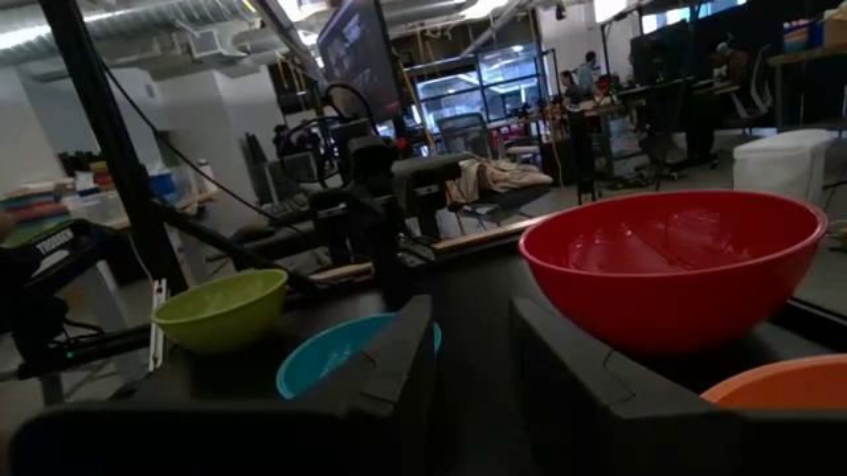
In the gripper's own frame, what is the left/right and up/down move toward the blue bowl @ [327, 349]? Answer: left: 11.5 cm and down: 20.9 cm
On which side, left or right, of the fingers is the red bowl @ [659, 292]? Answer: right
How much further along its pointing direction must the tool tip go to reach the level of the blue bowl @ [327, 349]? Answer: 28.3 cm
How much reach is still needed along the approach axis to get level with the red bowl @ [659, 292]? Answer: 18.3 cm
